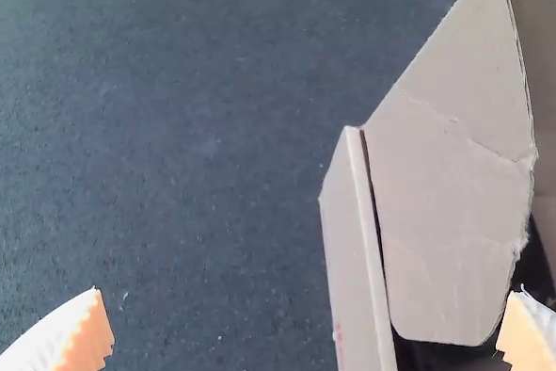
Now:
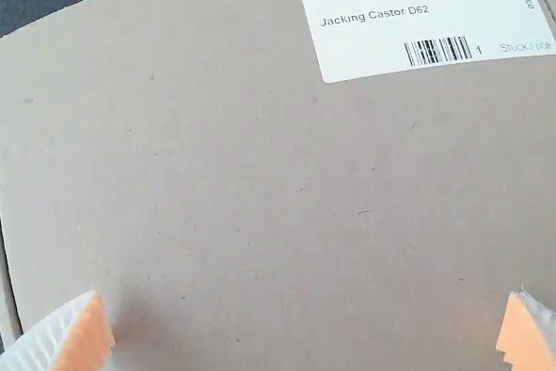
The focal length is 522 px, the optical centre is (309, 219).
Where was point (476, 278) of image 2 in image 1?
out of view
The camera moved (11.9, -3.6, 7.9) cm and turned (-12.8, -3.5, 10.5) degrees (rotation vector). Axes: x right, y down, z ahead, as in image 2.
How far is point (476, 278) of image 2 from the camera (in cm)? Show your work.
In image 1: out of view, so can't triangulate
Estimated depth: about 13.6 cm
